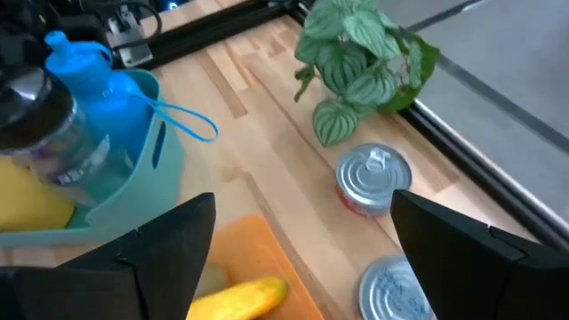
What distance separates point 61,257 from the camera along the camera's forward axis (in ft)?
1.151

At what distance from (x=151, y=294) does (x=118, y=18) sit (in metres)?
0.692

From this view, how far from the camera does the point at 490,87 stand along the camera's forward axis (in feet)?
5.105

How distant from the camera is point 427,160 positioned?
37.4 cm

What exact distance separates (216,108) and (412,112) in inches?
11.54

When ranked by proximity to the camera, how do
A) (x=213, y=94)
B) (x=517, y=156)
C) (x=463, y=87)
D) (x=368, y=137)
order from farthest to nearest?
1. (x=463, y=87)
2. (x=517, y=156)
3. (x=213, y=94)
4. (x=368, y=137)

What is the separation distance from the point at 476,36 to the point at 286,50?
1.838 m

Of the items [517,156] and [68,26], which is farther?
[517,156]

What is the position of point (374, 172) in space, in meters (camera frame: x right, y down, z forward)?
(0.107, 0.017, 0.340)

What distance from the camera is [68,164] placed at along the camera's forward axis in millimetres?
232

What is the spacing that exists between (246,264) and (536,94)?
1.859 m

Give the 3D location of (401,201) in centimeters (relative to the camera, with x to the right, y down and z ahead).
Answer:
(4.1, 1.5, 10.1)

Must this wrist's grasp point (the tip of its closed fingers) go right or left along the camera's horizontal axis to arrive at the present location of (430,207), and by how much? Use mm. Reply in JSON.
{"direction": "right", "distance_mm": 35}

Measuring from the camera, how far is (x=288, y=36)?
55.1 cm

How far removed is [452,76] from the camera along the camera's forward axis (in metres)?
1.626

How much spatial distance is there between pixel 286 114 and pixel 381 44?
167 mm

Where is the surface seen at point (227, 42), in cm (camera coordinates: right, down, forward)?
(-10.8, -22.4, 56.1)

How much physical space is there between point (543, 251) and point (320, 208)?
29.3 cm

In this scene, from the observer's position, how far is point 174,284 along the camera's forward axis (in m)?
0.075

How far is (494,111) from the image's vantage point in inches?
57.66

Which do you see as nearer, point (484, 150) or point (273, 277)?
point (273, 277)

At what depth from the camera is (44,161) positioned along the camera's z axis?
0.221m

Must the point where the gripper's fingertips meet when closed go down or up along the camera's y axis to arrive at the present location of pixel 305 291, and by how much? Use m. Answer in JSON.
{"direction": "down", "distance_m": 0.121}

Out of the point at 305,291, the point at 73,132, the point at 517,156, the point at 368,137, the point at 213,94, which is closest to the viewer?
the point at 73,132

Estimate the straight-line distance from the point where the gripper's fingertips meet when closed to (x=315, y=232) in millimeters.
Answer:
239

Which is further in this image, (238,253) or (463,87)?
(463,87)

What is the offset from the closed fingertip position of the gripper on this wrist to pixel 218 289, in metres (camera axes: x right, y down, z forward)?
(-0.072, 0.106, 0.166)
